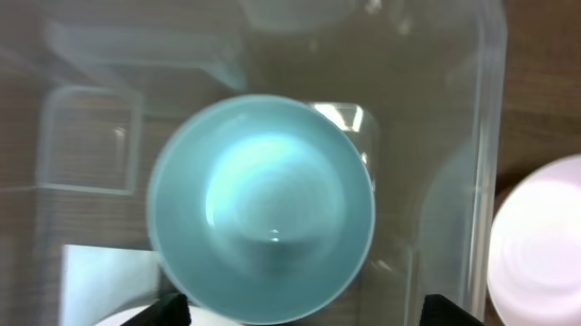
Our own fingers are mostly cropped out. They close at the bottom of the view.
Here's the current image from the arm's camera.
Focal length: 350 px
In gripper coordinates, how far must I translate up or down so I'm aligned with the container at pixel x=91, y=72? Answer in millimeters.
For the arm to point straight at the container at pixel x=91, y=72, its up/down shift in the end effector's frame is 46 mm up.

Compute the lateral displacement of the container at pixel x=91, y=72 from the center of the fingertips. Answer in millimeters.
I'd say 150 mm to the left.

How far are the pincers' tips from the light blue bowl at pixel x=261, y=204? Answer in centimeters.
12.8 cm away.

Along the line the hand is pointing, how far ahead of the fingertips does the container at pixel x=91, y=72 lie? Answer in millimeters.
The container at pixel x=91, y=72: 185 mm.

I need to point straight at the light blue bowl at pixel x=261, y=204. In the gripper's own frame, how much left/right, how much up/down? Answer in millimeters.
It's 25 mm to the left and 28 mm down in the gripper's frame.

